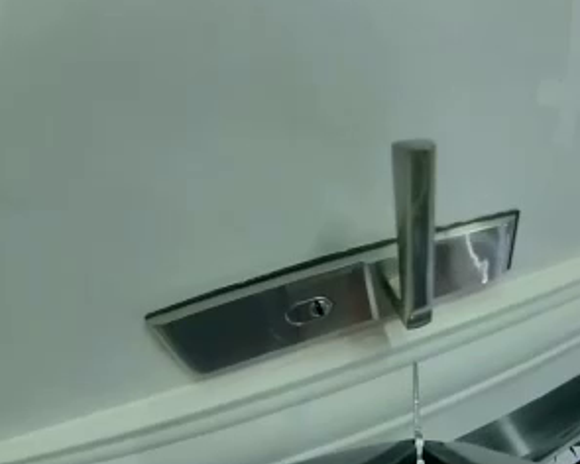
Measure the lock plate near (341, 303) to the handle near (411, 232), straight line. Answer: 0.110 m.
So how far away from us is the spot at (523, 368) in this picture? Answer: 0.253 m.
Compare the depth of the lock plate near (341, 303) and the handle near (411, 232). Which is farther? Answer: The lock plate.
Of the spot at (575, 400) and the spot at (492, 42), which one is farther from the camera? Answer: The spot at (575, 400).
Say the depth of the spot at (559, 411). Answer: 0.316 m.
